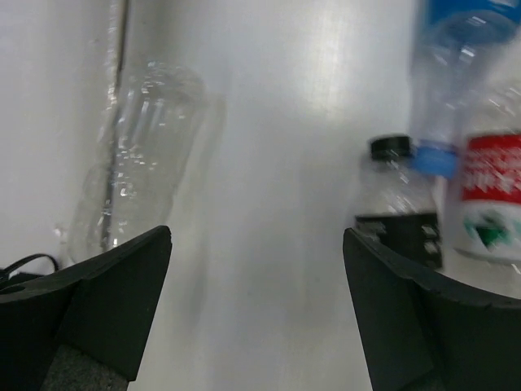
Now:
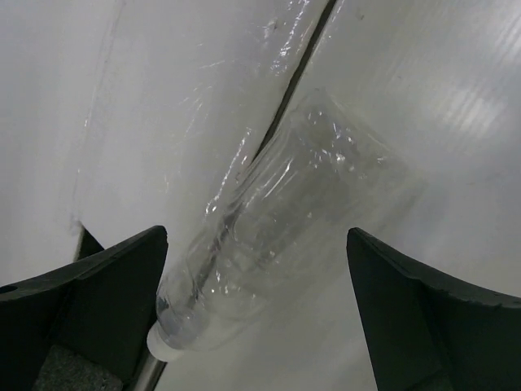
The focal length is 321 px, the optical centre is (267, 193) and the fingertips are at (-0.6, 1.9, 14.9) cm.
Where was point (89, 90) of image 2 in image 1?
out of view
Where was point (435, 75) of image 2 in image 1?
[193, 26]
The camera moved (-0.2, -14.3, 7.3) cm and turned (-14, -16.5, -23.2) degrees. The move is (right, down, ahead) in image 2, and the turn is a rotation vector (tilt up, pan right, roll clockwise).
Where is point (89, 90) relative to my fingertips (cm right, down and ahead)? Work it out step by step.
In image 1: out of view, so can't triangulate
Depth by eye ≈ 26.6 cm
Right of the camera ≈ -15.0 cm
Down from the camera ≈ -8.7 cm
From the fingertips = (right, down, depth) − fingertips = (-15.0, -8.7, 26.6) − (-0.6, 1.9, 14.9) = (-14.4, -10.6, 11.7) cm
Between the fingers? no
